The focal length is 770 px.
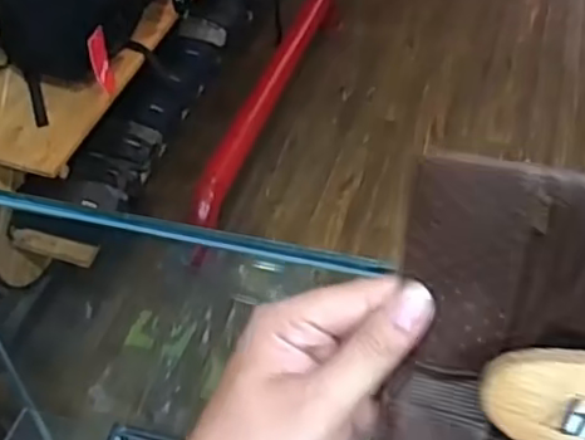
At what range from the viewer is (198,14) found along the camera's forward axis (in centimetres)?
225.6

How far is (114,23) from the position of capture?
170.0 centimetres

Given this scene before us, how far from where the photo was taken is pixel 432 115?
2.771 m

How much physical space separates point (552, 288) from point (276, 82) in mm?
2259

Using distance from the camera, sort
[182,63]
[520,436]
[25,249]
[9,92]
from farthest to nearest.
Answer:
[182,63] → [25,249] → [9,92] → [520,436]

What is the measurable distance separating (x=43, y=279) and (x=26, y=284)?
78 millimetres

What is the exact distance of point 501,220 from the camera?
11.96 inches

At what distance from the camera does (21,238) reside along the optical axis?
1853mm

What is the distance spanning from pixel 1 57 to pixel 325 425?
61.50 inches

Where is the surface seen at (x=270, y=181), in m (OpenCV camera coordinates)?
(-0.071, -0.121, 2.476)

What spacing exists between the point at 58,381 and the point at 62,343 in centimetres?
9.9

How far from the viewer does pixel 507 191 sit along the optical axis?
29.8 cm

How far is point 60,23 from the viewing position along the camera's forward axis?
166.0 cm

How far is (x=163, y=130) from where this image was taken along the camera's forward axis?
6.714 feet

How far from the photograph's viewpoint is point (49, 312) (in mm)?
2017

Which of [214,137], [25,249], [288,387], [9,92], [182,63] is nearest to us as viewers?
[288,387]

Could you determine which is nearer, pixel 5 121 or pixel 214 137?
pixel 5 121

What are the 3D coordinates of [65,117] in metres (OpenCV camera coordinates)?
(-0.493, -0.221, 1.683)

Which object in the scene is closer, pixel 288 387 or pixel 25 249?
pixel 288 387

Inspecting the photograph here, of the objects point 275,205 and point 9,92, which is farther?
point 275,205

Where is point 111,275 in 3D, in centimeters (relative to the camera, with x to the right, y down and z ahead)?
(-48.0, 14.9, 202.4)

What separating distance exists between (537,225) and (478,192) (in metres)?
0.026

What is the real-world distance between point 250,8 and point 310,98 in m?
0.370
